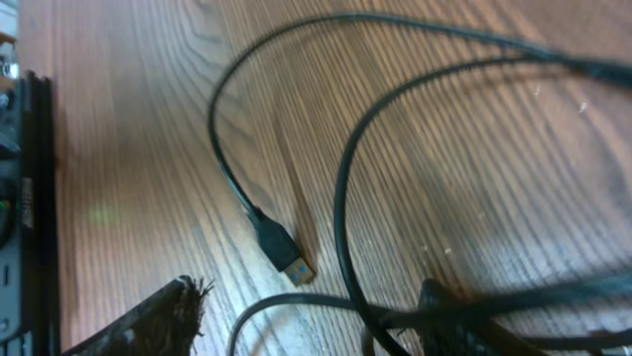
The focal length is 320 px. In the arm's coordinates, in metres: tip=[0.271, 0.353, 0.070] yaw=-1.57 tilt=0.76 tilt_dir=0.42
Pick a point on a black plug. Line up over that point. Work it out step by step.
Black plug: pixel (279, 247)
Spot straight below the gripper: (367, 279)
Offset right in the picture: about -0.047 m
Offset up in the picture: about 0.016 m
Picture right, in the arm's axes = (cos(yaw), sin(yaw)) = (cos(-1.57), sin(-1.57)) = (0.001, -1.000)
Picture up, in the arm's axes = (-sin(yaw), cos(yaw)) = (1.000, 0.001)
Move = offset right * picture right + offset up * picture up = -0.047 * (0.001, -1.000) + 0.016 * (1.000, 0.001) = (0.016, 0.047) m
Target = tip + move = (0.271, 0.353) + (0.016, 0.047) = (0.287, 0.400) m
Length of the move = sqrt(0.016^2 + 0.047^2) = 0.050 m
Already lined up (within 0.02 m)? 0.050 >= 0.02, so no
